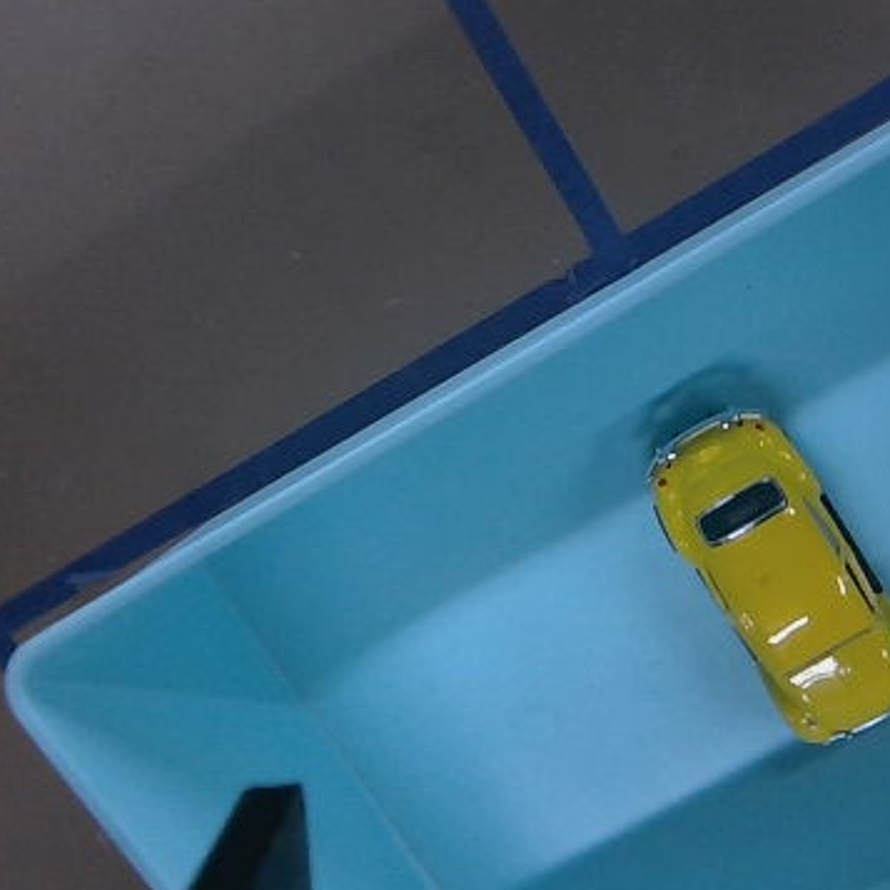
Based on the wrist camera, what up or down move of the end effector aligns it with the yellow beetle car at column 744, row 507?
Measured in the wrist cam image, the yellow beetle car at column 744, row 507's vertical distance from the end effector's aim line is 0.006 m up.

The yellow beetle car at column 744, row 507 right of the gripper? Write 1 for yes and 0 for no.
1

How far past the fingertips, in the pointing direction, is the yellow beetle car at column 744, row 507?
The forward distance from the fingertips along the approach axis to the yellow beetle car at column 744, row 507 is 0.169 m.

